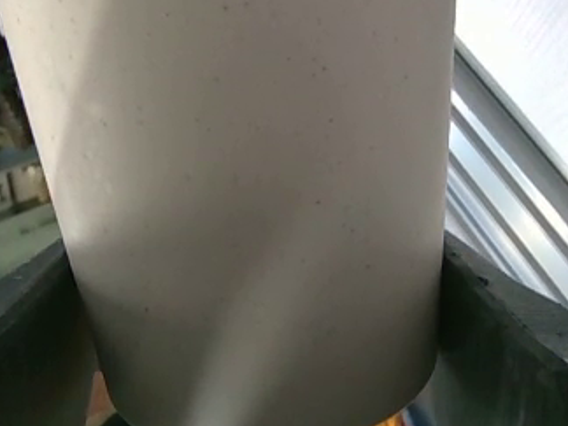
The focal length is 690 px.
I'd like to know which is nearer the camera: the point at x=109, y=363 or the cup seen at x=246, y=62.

cup seen at x=246, y=62

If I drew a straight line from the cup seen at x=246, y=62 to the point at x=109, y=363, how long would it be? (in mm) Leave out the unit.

60

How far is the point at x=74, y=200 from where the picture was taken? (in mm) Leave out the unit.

99

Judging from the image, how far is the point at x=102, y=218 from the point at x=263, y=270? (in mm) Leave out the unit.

24

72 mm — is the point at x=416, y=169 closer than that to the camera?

No.

